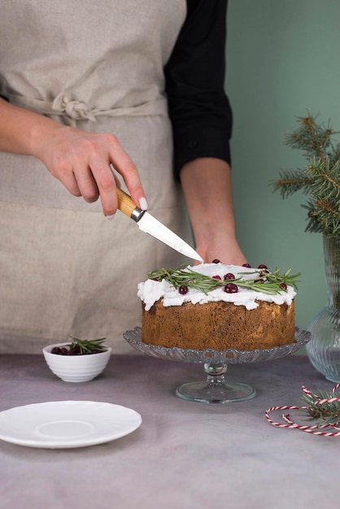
Input: Is the camera closer to the glass cake stand at 215,366 than to the apron tie at 85,110?
A: Yes B: No
Output: A: Yes
Input: Give me the depth of the golden cake crust at 218,326.
A: 1.5 metres B: 0.3 metres C: 0.1 metres D: 0.7 metres
Output: A: 1.5 metres
Input: How far back from the lens is the knife at 154,226?
A: 0.3 metres B: 1.5 metres C: 0.7 metres
Output: B: 1.5 metres
Input: is the camera less than 0.85 metres away from the spot at 200,10
A: Yes B: No
Output: B: No
Input: Camera-to-spot at 288,389 range?
A: 3.1 metres B: 1.5 metres
Output: B: 1.5 metres
Input: what is distance of the spot at 316,345 to the camera
A: 1.6 metres B: 0.8 metres
Output: A: 1.6 metres
Input: Please report the distance between the lens and the cake at 219,308.
A: 0.8 metres B: 1.5 metres C: 0.2 metres D: 0.4 metres
Output: B: 1.5 metres
Input: How far away does the spot at 140,215 sit from the point where this was shot?
A: 5.2 metres B: 0.8 metres C: 1.5 metres D: 2.8 metres
Output: C: 1.5 metres
